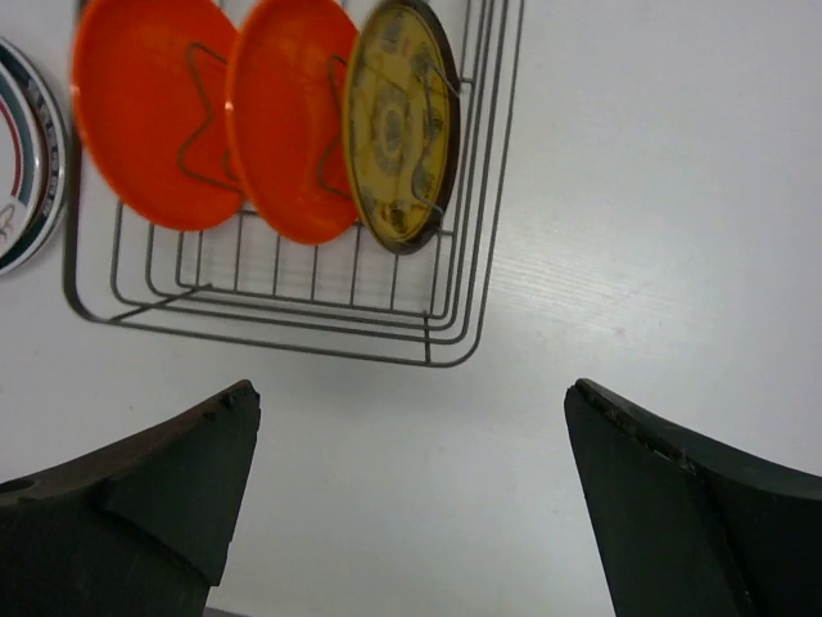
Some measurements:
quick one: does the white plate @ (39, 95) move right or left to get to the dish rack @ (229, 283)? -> right
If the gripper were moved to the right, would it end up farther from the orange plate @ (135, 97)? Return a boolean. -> true
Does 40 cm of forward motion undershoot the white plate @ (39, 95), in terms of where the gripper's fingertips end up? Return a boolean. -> false
